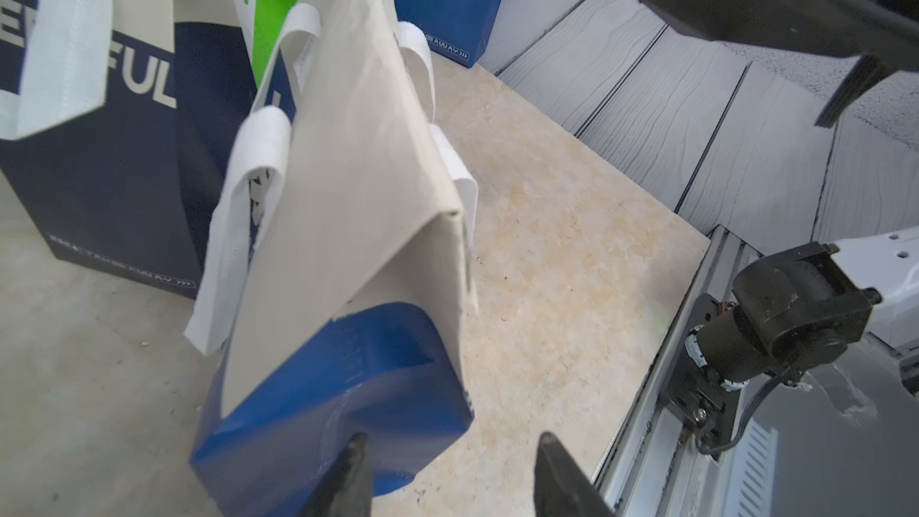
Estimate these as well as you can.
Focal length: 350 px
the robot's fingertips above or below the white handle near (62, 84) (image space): Below.
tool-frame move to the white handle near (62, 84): Left 15 centimeters, up 8 centimeters, forward 9 centimeters.
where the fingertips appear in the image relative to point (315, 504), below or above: Above.
